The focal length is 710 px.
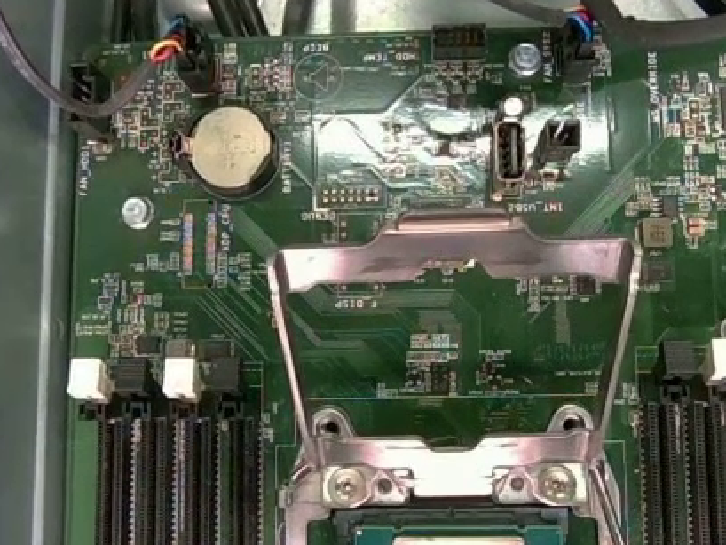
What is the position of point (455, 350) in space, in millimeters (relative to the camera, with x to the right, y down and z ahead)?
(22, 18, 163)

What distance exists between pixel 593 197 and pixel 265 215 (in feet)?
0.26

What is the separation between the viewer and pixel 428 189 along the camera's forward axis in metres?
0.17

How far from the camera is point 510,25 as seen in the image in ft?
0.61

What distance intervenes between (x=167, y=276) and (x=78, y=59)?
6.0cm

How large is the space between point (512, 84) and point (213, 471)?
0.12 meters

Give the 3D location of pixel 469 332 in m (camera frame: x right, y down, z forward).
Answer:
(0.025, 0.014, 0.163)

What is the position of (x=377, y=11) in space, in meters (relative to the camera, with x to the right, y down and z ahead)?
(0.004, -0.070, 0.192)

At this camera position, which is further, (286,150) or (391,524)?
(286,150)

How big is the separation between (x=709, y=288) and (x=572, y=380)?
0.04 metres

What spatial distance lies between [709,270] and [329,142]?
0.311 ft

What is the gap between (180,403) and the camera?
6.12 inches

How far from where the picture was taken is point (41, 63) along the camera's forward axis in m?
0.17

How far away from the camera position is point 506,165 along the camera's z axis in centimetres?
15.7

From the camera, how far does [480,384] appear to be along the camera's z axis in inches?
6.34

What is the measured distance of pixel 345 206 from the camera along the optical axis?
17.0cm

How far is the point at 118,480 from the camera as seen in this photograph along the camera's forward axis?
0.16 meters

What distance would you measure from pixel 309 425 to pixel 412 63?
9.0 cm

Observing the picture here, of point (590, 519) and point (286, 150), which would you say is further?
point (286, 150)

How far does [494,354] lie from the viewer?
6.36 inches
